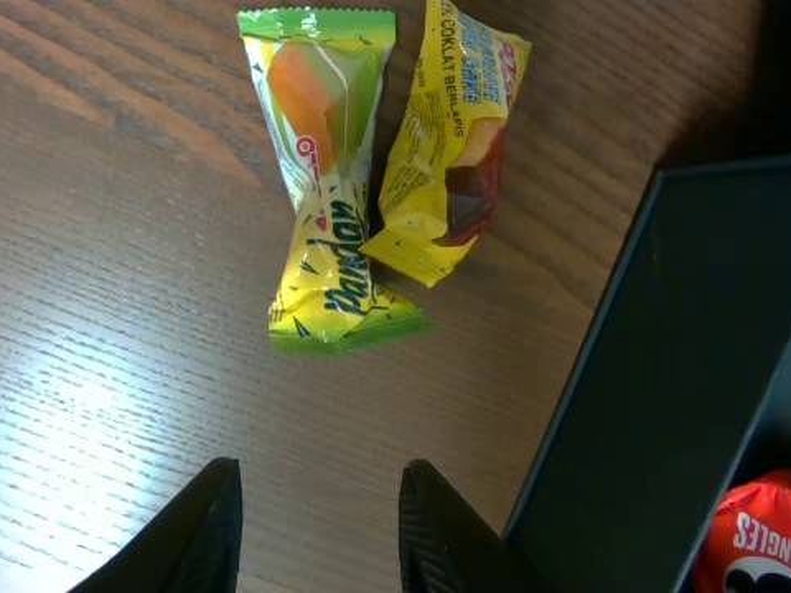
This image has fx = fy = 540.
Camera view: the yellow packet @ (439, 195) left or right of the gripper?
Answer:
Right.
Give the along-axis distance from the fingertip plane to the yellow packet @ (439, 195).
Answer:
109 millimetres.
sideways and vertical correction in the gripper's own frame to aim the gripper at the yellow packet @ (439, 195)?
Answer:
Right by 42 millimetres, then up by 23 millimetres.
